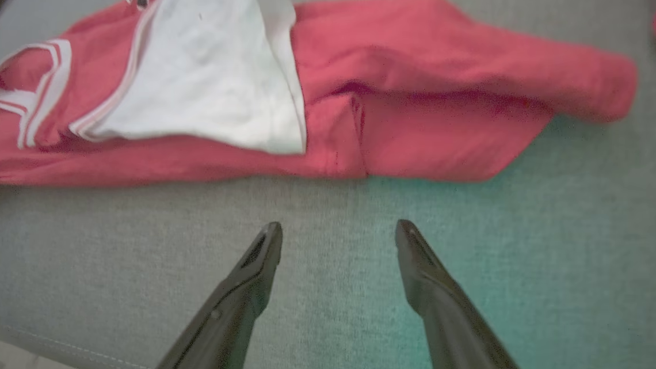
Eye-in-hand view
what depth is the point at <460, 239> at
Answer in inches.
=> 5.0 inches.
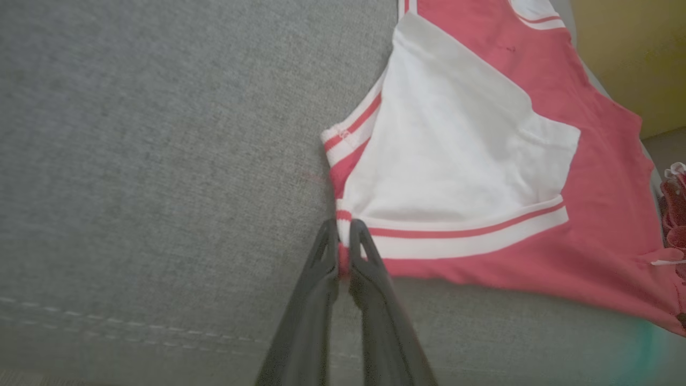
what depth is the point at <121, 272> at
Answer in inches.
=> 3.4 inches.
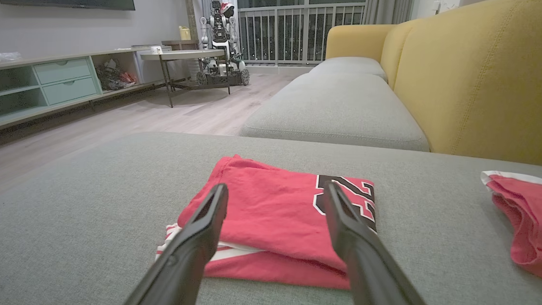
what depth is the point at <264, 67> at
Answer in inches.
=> 163.6 inches.
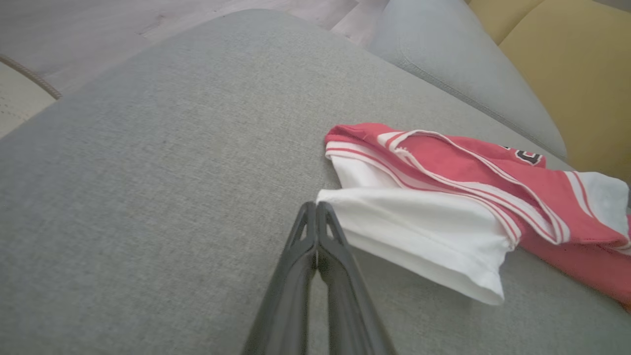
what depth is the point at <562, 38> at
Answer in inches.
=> 34.1 inches.
